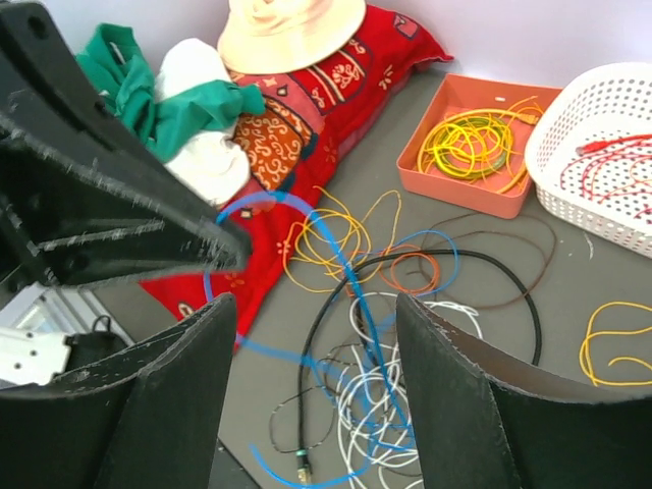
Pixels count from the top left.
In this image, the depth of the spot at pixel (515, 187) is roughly 59 centimeters.
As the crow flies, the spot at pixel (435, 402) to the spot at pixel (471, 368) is 2 centimeters.
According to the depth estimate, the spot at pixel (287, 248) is 63 centimeters from the camera.
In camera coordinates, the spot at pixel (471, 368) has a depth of 8 centimeters.
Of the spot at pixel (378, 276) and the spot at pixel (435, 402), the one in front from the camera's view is the spot at pixel (435, 402).
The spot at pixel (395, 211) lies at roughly 63 centimeters from the camera.
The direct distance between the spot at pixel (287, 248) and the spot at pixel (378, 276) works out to 15 centimeters.
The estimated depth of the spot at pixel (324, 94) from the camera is 62 centimeters.
